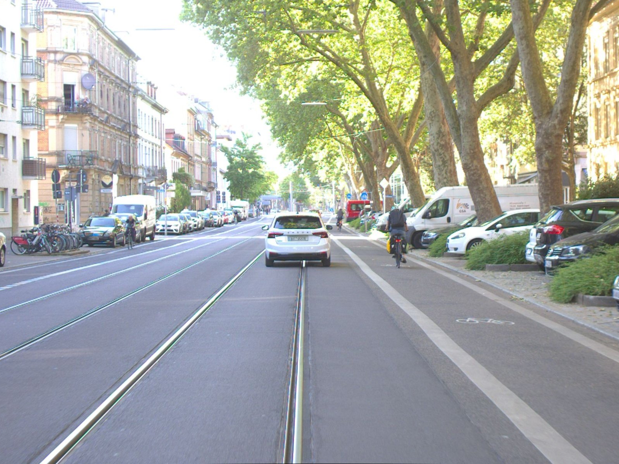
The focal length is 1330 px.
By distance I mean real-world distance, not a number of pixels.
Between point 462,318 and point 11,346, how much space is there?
6.68m

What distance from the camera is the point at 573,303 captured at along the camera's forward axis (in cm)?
2127

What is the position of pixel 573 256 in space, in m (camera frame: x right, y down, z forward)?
(4.97, 0.46, 24.93)

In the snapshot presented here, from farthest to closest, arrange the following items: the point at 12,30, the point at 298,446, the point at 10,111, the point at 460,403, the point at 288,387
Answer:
the point at 12,30
the point at 10,111
the point at 288,387
the point at 460,403
the point at 298,446

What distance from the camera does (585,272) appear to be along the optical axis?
22.3 metres

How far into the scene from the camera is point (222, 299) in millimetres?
21491

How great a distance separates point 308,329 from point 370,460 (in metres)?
8.74

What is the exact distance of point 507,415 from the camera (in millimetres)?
9755

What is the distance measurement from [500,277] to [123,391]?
60.9 feet

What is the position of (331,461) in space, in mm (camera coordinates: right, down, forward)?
(128, 1337, 7792)

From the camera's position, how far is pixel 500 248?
32433 mm

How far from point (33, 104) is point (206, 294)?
51124mm

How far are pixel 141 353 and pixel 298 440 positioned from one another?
505 cm

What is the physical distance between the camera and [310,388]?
10.9 m

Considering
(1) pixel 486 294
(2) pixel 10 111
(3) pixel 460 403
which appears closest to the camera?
(3) pixel 460 403

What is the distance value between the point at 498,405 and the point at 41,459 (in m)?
3.85

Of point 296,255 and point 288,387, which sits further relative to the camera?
point 296,255

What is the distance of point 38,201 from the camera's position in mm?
73411

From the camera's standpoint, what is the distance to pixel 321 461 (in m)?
7.77

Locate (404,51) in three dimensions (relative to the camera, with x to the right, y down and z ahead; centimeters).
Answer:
(509, -957, 7073)

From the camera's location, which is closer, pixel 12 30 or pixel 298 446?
pixel 298 446

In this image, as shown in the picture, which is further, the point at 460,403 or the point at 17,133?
the point at 17,133

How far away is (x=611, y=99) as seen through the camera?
2973 inches
